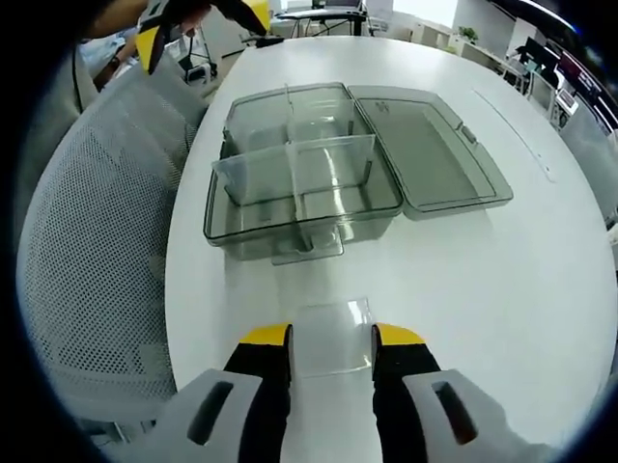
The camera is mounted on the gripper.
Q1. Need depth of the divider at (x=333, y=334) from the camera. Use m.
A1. The camera sees the divider at (x=333, y=334) at a depth of 0.123 meters.

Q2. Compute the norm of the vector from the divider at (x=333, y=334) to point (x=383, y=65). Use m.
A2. From the divider at (x=333, y=334) to point (x=383, y=65) it is 0.487 meters.

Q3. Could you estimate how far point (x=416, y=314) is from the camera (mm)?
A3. The camera sees point (x=416, y=314) at a depth of 125 millimeters.

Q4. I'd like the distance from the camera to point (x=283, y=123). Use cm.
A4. Point (x=283, y=123) has a depth from the camera of 20.6 centimeters.

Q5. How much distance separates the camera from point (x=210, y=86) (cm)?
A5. Point (x=210, y=86) appears at a camera distance of 113.7 centimeters.

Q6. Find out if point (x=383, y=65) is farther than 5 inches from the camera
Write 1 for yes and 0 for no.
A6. 1

